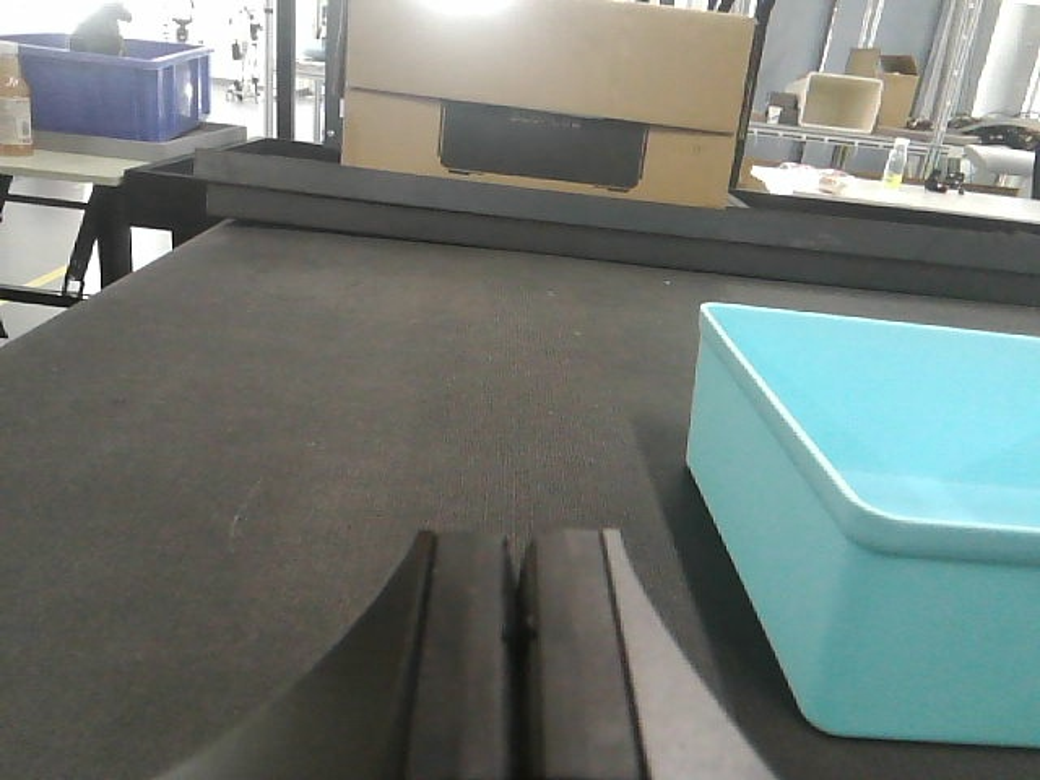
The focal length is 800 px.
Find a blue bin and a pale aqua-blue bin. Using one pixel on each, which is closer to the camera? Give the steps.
Blue bin: at (150, 93), depth ≈ 144.1 cm
Pale aqua-blue bin: at (865, 450), depth ≈ 50.0 cm
Depths: 50.0 < 144.1
Closer: pale aqua-blue bin
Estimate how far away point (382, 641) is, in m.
0.084
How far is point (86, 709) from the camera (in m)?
0.278
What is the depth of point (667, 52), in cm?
90.9
